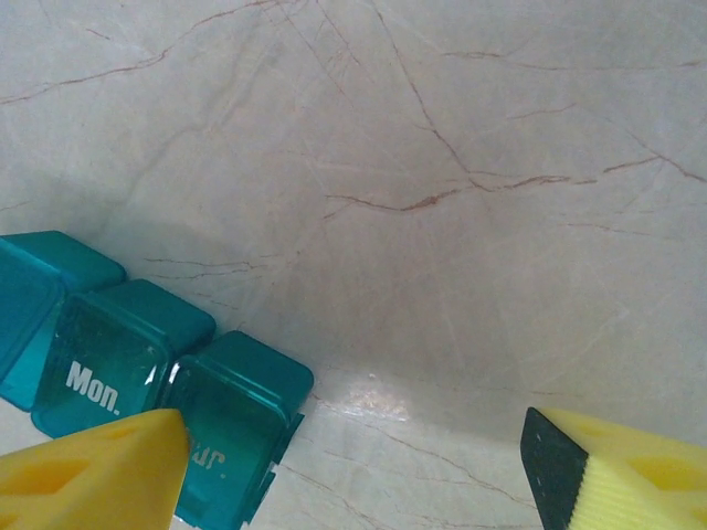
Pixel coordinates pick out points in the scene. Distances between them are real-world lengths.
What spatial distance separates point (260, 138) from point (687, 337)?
0.103 meters

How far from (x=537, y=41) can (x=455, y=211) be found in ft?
0.122

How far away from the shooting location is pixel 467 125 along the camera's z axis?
92 mm

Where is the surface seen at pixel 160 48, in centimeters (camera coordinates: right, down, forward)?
(-4.5, -5.3, 10.4)

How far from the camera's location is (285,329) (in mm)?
110

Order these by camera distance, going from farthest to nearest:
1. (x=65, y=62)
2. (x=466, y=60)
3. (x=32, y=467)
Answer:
(x=65, y=62)
(x=466, y=60)
(x=32, y=467)

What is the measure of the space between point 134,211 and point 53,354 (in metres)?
0.040

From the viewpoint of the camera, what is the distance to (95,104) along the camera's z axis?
0.110m

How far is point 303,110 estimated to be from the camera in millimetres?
99

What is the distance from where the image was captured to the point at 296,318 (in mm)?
109

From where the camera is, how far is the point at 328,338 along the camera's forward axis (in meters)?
0.108

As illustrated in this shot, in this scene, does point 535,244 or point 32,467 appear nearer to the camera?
point 32,467

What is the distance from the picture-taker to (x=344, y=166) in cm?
9.9

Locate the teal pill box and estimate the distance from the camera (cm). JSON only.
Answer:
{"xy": [145, 343], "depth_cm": 9.3}

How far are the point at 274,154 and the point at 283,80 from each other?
0.017 metres

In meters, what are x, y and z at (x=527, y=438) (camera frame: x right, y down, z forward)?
(0.037, 0.036, 0.089)

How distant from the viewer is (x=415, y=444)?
108 millimetres

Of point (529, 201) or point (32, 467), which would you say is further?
point (529, 201)
